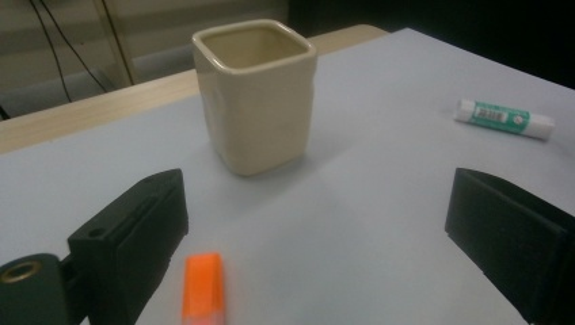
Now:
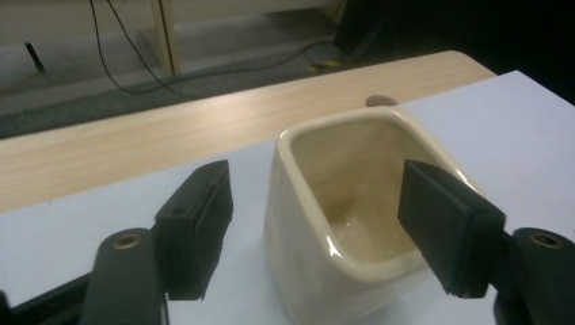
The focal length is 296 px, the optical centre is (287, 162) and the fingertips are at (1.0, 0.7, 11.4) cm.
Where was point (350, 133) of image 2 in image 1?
[245, 39]
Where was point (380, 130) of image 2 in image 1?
[264, 37]
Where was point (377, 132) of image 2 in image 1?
[263, 38]
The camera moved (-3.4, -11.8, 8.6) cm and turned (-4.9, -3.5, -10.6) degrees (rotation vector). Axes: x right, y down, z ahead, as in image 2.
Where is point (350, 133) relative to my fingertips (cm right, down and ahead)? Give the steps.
Same point in image 1: (245, 39)
Lens distortion: small
Without the rotation = (245, 39) rotated by (4.9, 3.5, 10.6) degrees = (288, 5)
Disparity in y = 5 - 133 = -128 px
Pixels from centre = 5 - 162 = -157 px
Depth = (focal length * move down - pixels from centre * move ahead) / disparity = (296 * (-11.8) - (-157) * 8.6) / (-128) = (-3492.8 - (-1350.2)) / (-128) = -2142.6 / (-128) = 16.7 cm
Right of the camera = (x - centre x) * depth / focal length = (350 - 287) * 16.7 / 296 = 3.6 cm
Down from the camera = (y - centre y) * depth / focal length = (133 - 162) * 16.7 / 296 = -1.6 cm
Offset = (right, down, depth) - fingertips = (3.6, -1.6, 16.7) - (1.0, 0.7, 11.4) = (2.6, -2.3, 5.3) cm
Between the fingers? no
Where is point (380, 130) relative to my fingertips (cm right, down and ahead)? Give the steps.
Same point in image 1: (264, 37)
Lens distortion: small
Without the rotation = (264, 37) rotated by (4.9, 3.5, 10.6) degrees = (308, 6)
Disparity in y = 6 - 130 = -124 px
Pixels from centre = 6 - 162 = -156 px
Depth = (focal length * move down - pixels from centre * move ahead) / disparity = (296 * (-11.8) - (-156) * 8.6) / (-124) = (-3492.8 - (-1341.6)) / (-124) = -2151.2 / (-124) = 17.3 cm
Right of the camera = (x - centre x) * depth / focal length = (380 - 287) * 17.3 / 296 = 5.4 cm
Down from the camera = (y - centre y) * depth / focal length = (130 - 162) * 17.3 / 296 = -1.9 cm
Offset = (right, down, depth) - fingertips = (5.4, -1.9, 17.3) - (1.0, 0.7, 11.4) = (4.4, -2.6, 5.9) cm
Between the fingers? no
